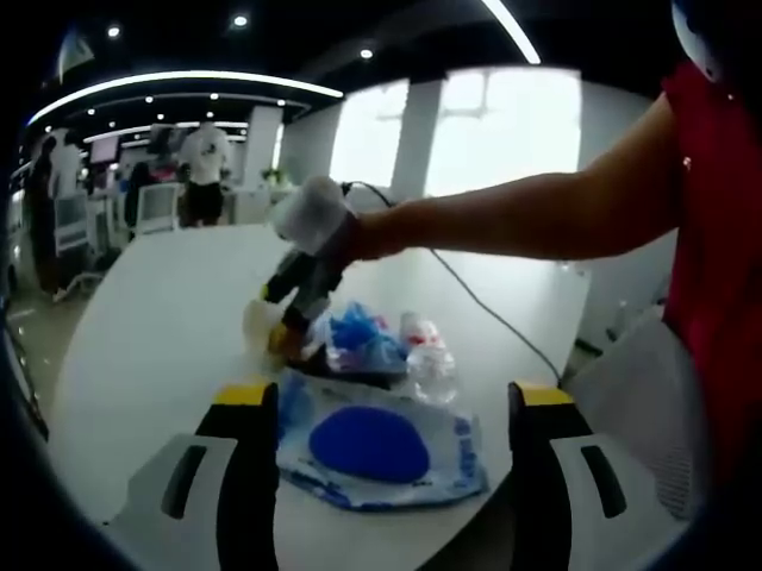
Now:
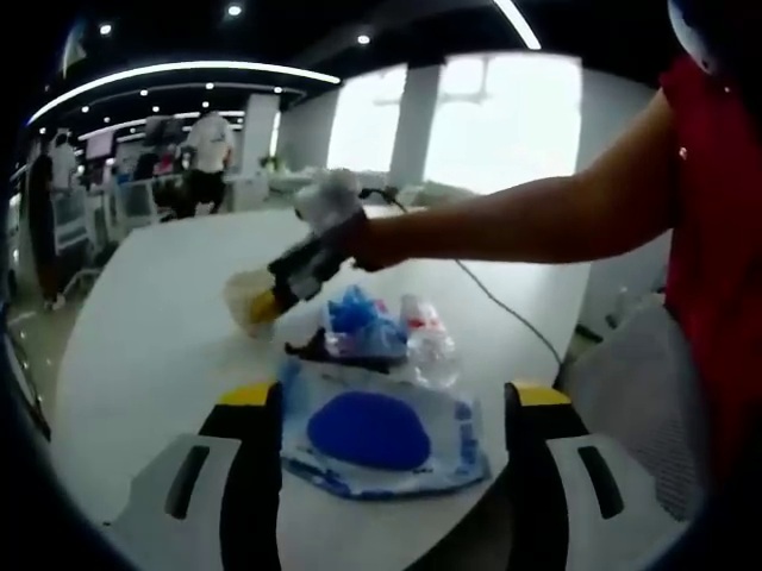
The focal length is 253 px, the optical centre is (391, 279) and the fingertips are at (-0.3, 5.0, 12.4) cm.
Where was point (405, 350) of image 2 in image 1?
[405, 366]
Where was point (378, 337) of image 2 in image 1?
[379, 354]
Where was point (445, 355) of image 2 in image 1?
[445, 371]
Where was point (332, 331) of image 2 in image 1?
[334, 346]
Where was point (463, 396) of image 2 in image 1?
[462, 412]
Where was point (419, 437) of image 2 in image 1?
[419, 451]
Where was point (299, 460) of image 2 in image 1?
[301, 473]
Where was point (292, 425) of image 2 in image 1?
[293, 437]
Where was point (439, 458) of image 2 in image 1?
[438, 471]
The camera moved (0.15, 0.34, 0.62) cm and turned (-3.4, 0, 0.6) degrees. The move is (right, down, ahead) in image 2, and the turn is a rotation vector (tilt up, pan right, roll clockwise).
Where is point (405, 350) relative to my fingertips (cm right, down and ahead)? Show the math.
Match in image 1: (405, 366)
Lens distortion: small
Without the rotation = (405, 366) rotated by (3.4, 0, -0.6) degrees = (406, 349)
Parallax in x = 406 − 405 = 1 px, too small to triangulate
Depth ≈ 31.0 cm
Right of the camera ≈ 1.8 cm
Down from the camera ≈ 8.9 cm
From the fingertips = (right, down, depth) − fingertips = (1.8, 8.9, 31.0) − (-0.3, 5.0, 12.4) = (2.1, 3.9, 18.6) cm
Between the fingers? no
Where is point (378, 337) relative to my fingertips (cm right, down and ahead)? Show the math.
Match in image 1: (379, 354)
Lens distortion: small
Without the rotation = (379, 354) rotated by (3.4, 0, -0.6) degrees = (380, 338)
Parallax in x = 380 − 378 = 2 px, too small to triangulate
Depth ≈ 29.8 cm
Right of the camera ≈ -1.5 cm
Down from the camera ≈ 7.0 cm
From the fingertips = (right, down, depth) − fingertips = (-1.5, 7.0, 29.8) − (-0.3, 5.0, 12.4) = (-1.2, 2.0, 17.4) cm
Between the fingers? no
